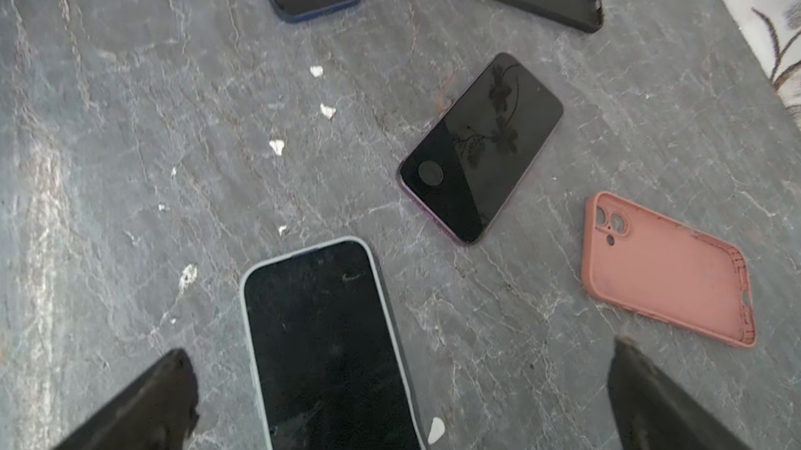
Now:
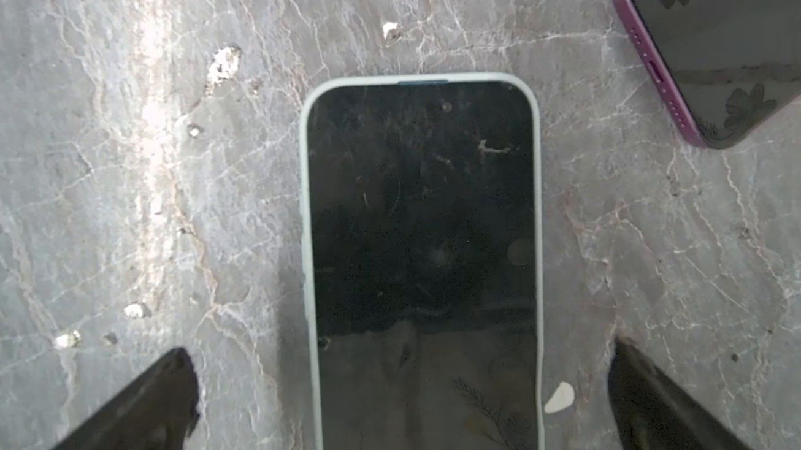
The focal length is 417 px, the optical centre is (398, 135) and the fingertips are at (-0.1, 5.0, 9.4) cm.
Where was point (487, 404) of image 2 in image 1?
[386, 444]
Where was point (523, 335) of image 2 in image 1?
[396, 386]
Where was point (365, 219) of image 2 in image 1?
[286, 340]
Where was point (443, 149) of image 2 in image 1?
[323, 285]
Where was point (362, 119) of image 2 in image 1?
[274, 281]
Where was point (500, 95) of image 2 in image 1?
[348, 247]
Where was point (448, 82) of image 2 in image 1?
[318, 248]
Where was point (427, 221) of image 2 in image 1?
[322, 330]
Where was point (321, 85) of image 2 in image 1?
[248, 270]
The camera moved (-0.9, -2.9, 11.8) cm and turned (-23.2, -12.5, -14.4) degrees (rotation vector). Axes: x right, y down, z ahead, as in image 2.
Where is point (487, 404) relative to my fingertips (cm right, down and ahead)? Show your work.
Same point in image 1: (386, 444)
Lens distortion: small
Without the rotation = (386, 444) rotated by (23.2, 12.5, 14.4) degrees = (427, 235)
Parallax in y = 235 − 404 = -169 px
Pixels from centre = 235 − 135 = 100 px
Depth = (focal length × move down − pixels from centre × move ahead) / parallax = (417 × (-2.9) − 100 × 11.8) / (-169) = (-1209.3 − 1180) / (-169) = -2389.3 / (-169) = 14.1 cm
Right of the camera ≈ 3.0 cm
Down from the camera ≈ 8.6 cm
Offset = (right, down, depth) − fingertips = (3.0, 8.6, 14.1) − (-0.1, 5.0, 9.4) = (3.1, 3.6, 4.7) cm
If I closed now, would that point be between the fingertips? no
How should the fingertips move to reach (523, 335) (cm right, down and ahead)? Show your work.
Same point in image 1: (396, 386)
Lens distortion: small
Without the rotation = (396, 386) rotated by (23.2, 12.5, 14.4) degrees = (447, 198)
Parallax in y = 198 − 335 = -137 px
Pixels from centre = 198 − 135 = 63 px
Depth = (focal length × move down − pixels from centre × move ahead) / parallax = (417 × (-2.9) − 63 × 11.8) / (-137) = (-1209.3 − 743.4) / (-137) = -1952.7 / (-137) = 14.3 cm
Right of the camera ≈ 4.2 cm
Down from the camera ≈ 6.4 cm
Offset = (right, down, depth) − fingertips = (4.2, 6.4, 14.3) − (-0.1, 5.0, 9.4) = (4.3, 1.4, 4.9) cm
If I closed now, would that point be between the fingertips? no
